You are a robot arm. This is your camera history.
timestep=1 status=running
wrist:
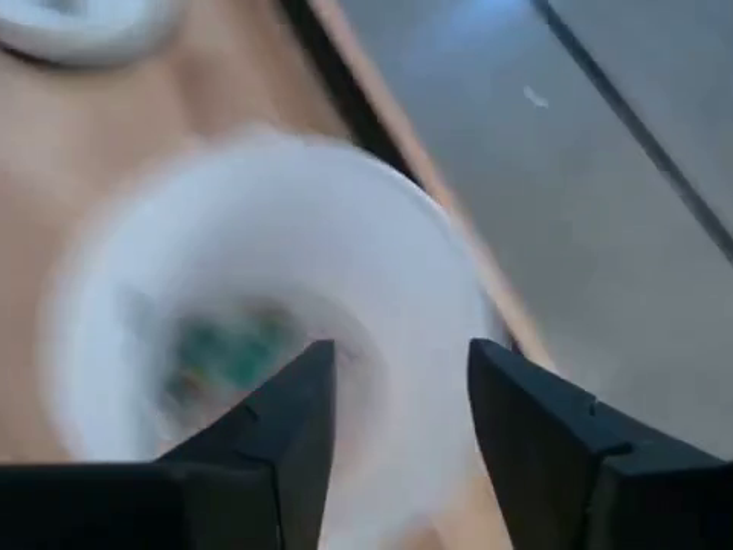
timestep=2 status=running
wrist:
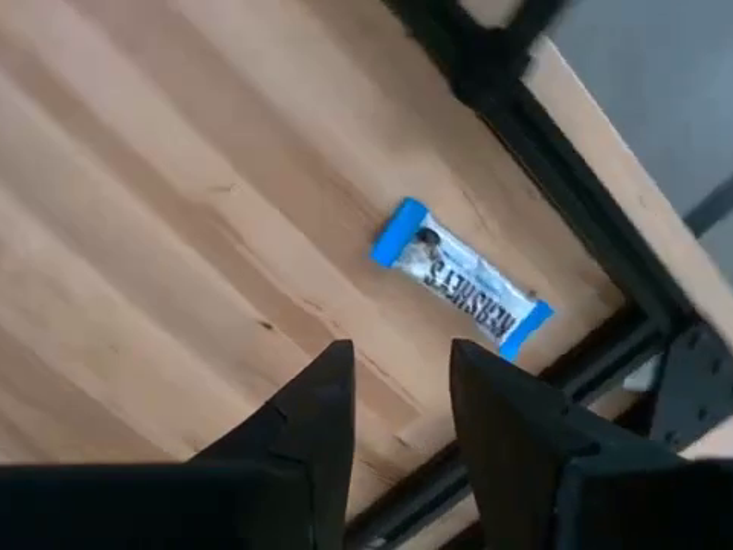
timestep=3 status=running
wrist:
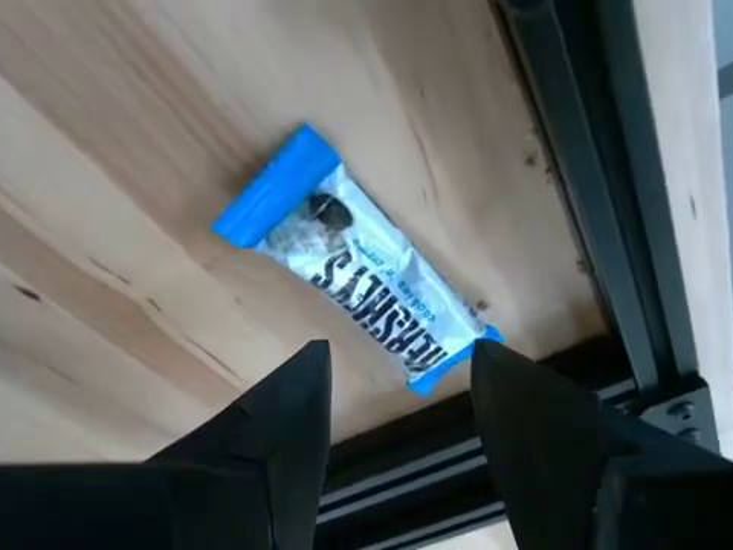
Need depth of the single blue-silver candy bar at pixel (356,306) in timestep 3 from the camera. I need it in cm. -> It's 13.8 cm away.
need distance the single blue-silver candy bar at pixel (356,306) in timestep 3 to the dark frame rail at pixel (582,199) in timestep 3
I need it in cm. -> I get 6.3 cm.
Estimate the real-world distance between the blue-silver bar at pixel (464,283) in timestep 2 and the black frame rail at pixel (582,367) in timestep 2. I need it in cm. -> About 7.7 cm, straight-line.
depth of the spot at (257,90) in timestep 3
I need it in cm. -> The depth is 11.2 cm.
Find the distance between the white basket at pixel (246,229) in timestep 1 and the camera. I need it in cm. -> It's 23.0 cm away.
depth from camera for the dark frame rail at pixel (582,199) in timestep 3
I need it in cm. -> Roughly 11.9 cm from the viewpoint.
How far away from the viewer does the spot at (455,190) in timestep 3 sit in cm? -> It's 13.3 cm away.
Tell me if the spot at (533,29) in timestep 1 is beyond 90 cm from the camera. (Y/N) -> Y
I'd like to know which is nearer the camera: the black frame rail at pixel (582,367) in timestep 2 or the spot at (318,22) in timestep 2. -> The nearer one is the spot at (318,22) in timestep 2.
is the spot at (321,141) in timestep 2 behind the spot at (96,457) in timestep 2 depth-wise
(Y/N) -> N
